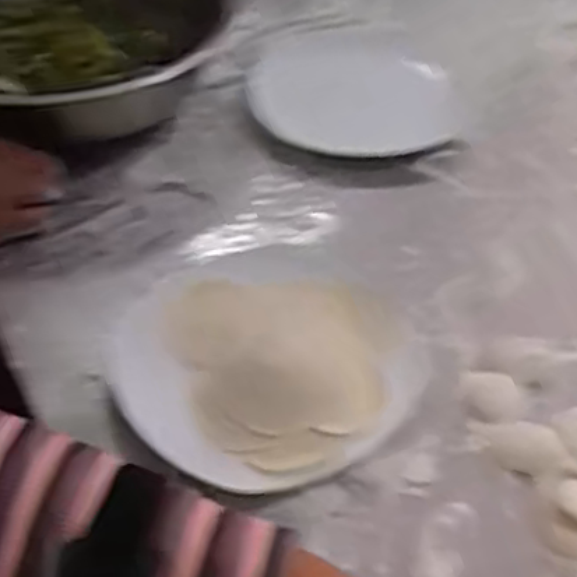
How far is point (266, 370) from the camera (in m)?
0.570
